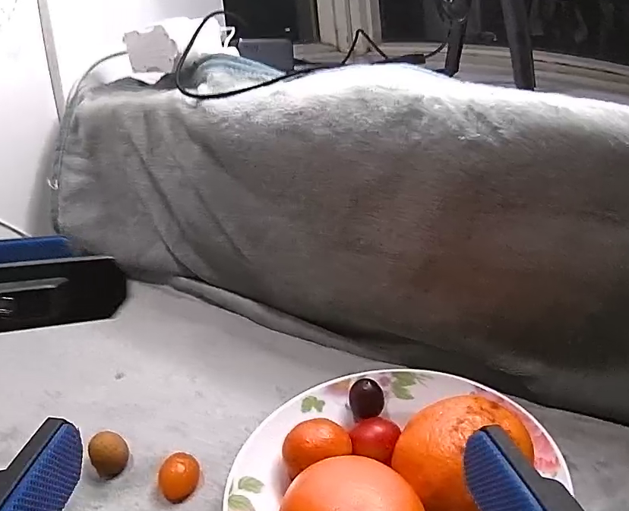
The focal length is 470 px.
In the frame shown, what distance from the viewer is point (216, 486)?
244 mm

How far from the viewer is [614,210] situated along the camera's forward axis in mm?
217

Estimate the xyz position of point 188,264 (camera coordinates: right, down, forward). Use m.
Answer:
(-0.120, 0.008, 0.433)

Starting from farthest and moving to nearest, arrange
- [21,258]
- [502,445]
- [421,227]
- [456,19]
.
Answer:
[456,19] → [421,227] → [21,258] → [502,445]

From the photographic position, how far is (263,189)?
0.334m

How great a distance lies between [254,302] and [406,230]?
0.581ft

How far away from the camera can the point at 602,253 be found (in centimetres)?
22.8

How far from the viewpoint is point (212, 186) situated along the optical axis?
14.23 inches

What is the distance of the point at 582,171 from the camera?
0.724 ft

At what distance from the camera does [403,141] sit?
26.7cm

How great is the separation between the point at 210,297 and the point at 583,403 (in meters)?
0.328

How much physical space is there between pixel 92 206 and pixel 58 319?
0.387 meters

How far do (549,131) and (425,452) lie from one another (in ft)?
0.581

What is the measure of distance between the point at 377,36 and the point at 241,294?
0.852m

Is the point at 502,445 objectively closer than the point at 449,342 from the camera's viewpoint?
Yes

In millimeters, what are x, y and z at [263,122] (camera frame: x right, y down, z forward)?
(-34, -92, 314)

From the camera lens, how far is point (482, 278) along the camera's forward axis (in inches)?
10.66

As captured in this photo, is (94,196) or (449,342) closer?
(449,342)

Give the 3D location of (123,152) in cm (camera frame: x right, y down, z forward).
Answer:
(-18.8, -10.6, 43.4)

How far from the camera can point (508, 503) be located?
3.34 inches

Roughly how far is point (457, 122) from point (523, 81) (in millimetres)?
109

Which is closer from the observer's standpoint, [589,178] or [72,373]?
[589,178]

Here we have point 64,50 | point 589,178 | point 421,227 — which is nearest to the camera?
point 589,178
